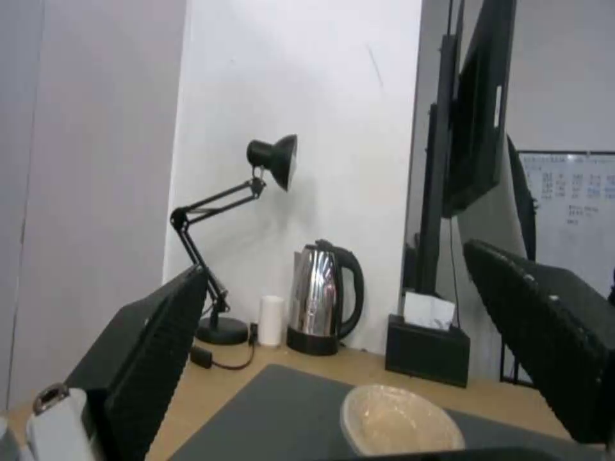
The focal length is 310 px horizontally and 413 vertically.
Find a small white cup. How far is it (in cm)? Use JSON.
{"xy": [272, 305], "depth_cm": 82.1}
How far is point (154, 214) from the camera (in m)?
1.107
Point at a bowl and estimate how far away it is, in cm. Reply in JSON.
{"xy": [387, 420], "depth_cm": 45.5}
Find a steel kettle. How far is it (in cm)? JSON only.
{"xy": [317, 328], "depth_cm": 82.6}
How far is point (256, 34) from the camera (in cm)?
107.6
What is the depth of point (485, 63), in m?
0.849
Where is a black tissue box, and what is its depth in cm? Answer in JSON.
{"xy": [419, 351], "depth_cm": 77.6}
